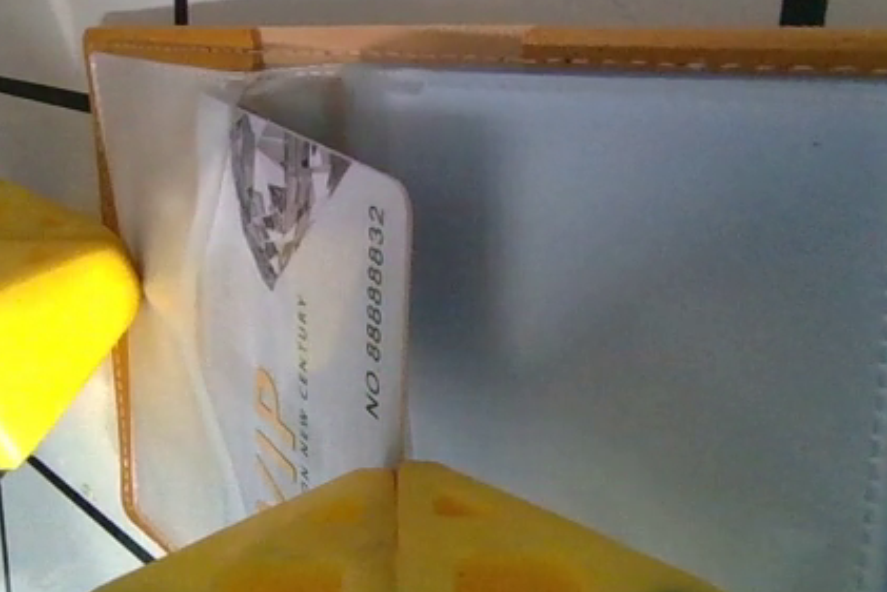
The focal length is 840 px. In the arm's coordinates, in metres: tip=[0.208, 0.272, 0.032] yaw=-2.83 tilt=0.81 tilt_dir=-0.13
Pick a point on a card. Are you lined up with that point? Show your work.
Card: pixel (302, 325)
Where the gripper would land if lowered vertically: (488, 461)
Error right in the image ≈ -0.019 m
Error up in the image ≈ 0.018 m
Image right, in the arm's axes = (cos(yaw), sin(yaw)) = (cos(-2.83), sin(-2.83)) = (-0.952, -0.307)
Image up, in the arm's axes = (-sin(yaw), cos(yaw)) = (0.307, -0.952)
Move = error right · image right + error up · image up = -0.019 · (-0.952, -0.307) + 0.018 · (0.307, -0.952) = (0.024, -0.011) m
New position = tip + move = (0.208, 0.272) + (0.024, -0.011) = (0.232, 0.261) m
Distance to move = √(0.024² + (-0.011)²) = 0.026 m
Lined up (within 0.02 m)? 0.026 ≥ 0.02, so no
